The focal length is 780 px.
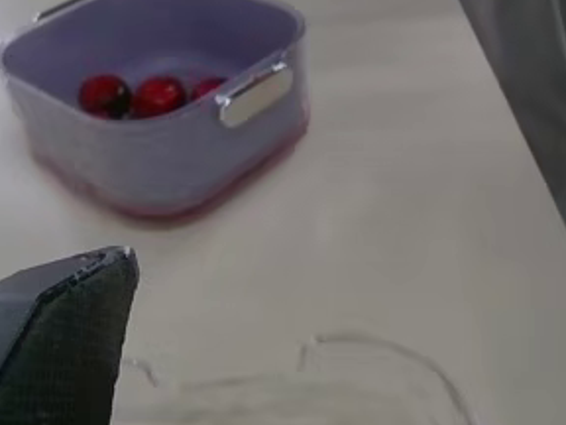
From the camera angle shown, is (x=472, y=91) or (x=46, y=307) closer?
(x=46, y=307)

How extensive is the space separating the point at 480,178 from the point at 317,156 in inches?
3.76

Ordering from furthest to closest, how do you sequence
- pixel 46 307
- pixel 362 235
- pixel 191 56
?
pixel 191 56
pixel 362 235
pixel 46 307

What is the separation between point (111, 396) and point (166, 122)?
0.975 feet

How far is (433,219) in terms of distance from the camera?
16.07 inches

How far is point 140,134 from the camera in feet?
1.24

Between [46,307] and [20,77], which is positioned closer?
[46,307]

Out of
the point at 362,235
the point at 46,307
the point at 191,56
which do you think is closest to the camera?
the point at 46,307

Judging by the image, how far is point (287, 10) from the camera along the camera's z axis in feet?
1.49

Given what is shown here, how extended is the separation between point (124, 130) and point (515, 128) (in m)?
0.24

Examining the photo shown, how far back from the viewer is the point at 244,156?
0.43 meters

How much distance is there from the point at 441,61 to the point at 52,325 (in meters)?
0.49

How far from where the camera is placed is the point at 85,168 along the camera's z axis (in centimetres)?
41.4

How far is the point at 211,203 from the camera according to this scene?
433 mm

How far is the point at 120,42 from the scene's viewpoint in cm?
50.8

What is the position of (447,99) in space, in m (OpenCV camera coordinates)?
(0.106, -0.073, 0.495)

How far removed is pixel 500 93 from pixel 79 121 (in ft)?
0.88

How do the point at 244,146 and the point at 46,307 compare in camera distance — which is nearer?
the point at 46,307

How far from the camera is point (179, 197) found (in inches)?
16.06

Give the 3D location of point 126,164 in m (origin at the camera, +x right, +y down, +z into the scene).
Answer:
(-0.077, -0.024, 0.390)

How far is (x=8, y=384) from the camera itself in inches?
2.64

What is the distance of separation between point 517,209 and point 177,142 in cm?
18.2

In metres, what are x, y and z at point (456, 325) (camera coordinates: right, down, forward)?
(0.079, 0.052, 0.349)
